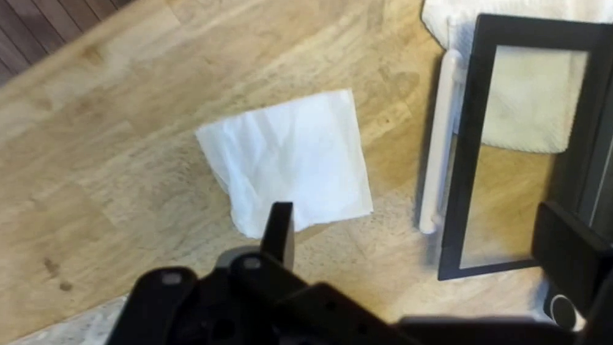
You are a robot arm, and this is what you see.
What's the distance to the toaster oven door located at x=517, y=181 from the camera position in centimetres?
52.4
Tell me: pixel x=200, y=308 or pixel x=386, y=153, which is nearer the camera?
pixel x=200, y=308
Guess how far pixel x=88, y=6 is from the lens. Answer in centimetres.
123.8
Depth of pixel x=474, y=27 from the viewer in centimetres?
44.7
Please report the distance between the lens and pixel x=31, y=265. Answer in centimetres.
50.3
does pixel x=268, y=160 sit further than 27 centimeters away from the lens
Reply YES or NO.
YES.
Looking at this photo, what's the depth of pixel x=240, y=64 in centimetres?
45.0
